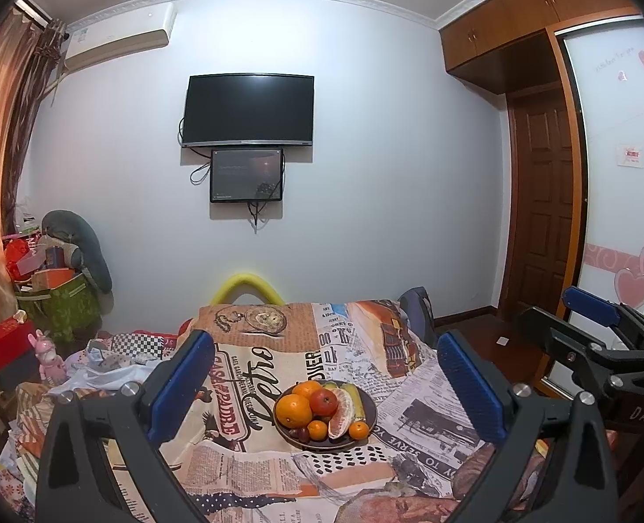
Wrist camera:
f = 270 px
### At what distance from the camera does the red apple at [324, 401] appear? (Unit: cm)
41.1 cm

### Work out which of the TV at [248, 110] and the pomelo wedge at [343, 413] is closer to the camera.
the pomelo wedge

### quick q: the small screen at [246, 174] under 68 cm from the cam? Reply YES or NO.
NO

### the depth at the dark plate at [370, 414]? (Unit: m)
0.446 m

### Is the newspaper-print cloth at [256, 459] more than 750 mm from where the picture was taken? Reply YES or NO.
NO

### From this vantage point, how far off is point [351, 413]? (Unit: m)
0.410 m

